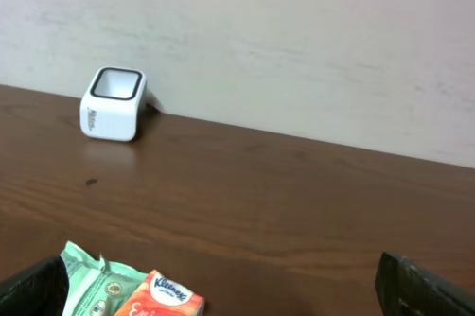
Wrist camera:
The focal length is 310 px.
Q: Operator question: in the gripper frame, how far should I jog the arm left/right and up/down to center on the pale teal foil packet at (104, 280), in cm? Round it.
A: 9 centimeters to the left and 11 centimeters down.
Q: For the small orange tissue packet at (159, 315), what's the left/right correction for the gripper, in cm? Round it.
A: 4 centimeters to the left.
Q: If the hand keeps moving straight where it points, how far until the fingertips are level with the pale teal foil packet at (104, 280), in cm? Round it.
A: 11 centimeters.
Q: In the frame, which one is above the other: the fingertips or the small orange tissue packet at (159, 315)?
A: The fingertips.
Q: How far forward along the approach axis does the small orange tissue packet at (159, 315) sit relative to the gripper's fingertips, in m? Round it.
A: 0.08 meters.
